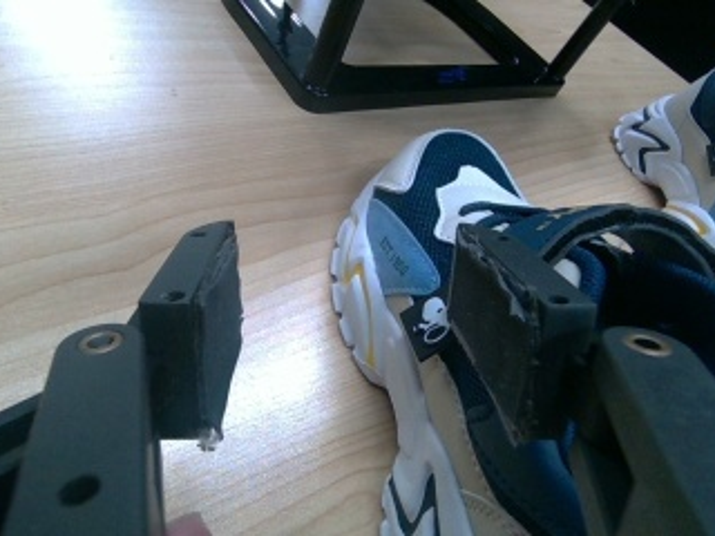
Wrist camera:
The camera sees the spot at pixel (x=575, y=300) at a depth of 0.08 m.
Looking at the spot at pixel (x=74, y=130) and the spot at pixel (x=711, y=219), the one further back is the spot at pixel (x=711, y=219).
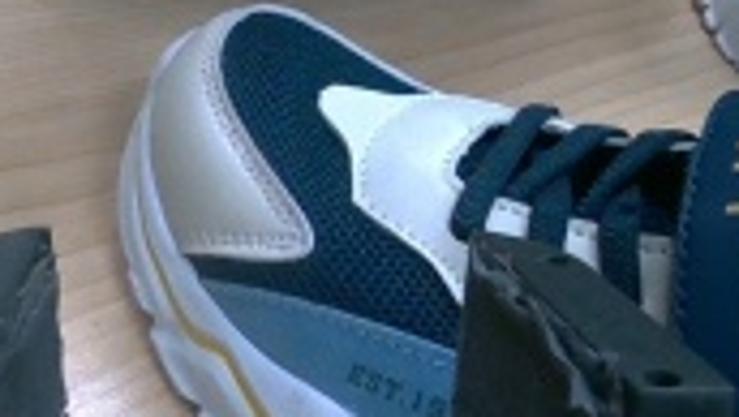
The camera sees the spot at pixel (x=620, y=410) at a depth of 0.08 m.
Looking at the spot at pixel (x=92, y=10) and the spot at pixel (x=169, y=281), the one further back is the spot at pixel (x=92, y=10).
